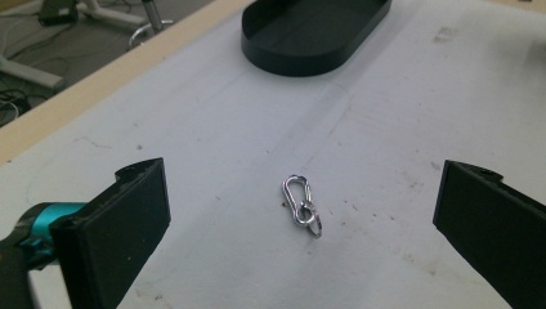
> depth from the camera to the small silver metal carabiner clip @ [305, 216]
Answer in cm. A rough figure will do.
23
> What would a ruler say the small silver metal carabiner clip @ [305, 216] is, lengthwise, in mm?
55
